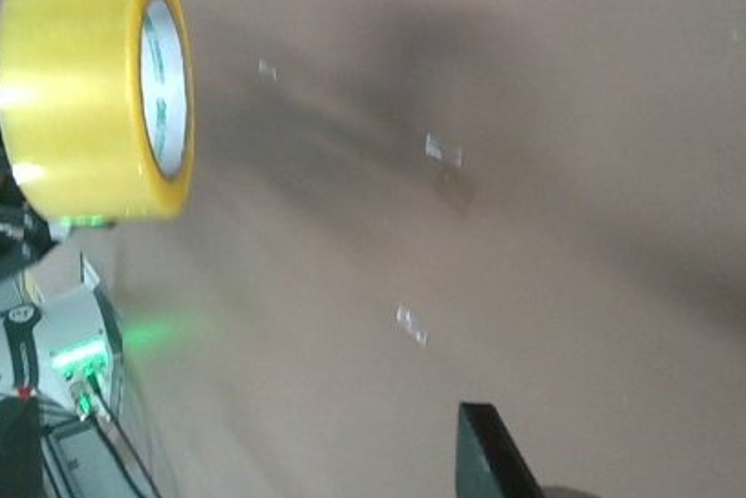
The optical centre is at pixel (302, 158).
Operator: What is the camera-relative position of the tape, in metres, with the axes x right, y down, z forward?
Robot: (-0.073, -0.033, 0.247)
